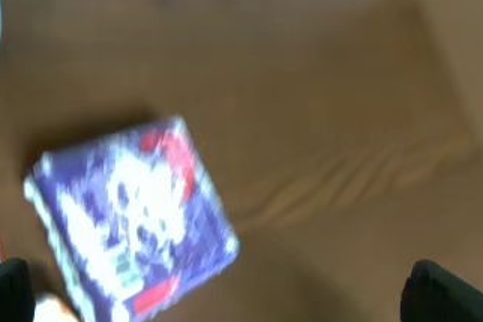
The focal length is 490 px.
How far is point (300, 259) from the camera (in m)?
0.494
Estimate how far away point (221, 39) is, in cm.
54.1
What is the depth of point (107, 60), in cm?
44.9
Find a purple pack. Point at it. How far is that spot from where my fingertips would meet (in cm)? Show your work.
Where the fingertips would meet: pixel (210, 288), depth ~ 9.5 cm
Purple pack: pixel (119, 190), depth ~ 34.5 cm
Ahead = object depth - fingertip depth = 34.5 - 9.5 = 25.0 cm
Right of the fingertips ~ -6.7 cm
Down from the fingertips ~ 2.0 cm
Straight-line distance = sqrt(ahead**2 + right**2 + down**2) = sqrt(25.0**2 + (-6.7)**2 + 2.0**2) = 26.0 cm
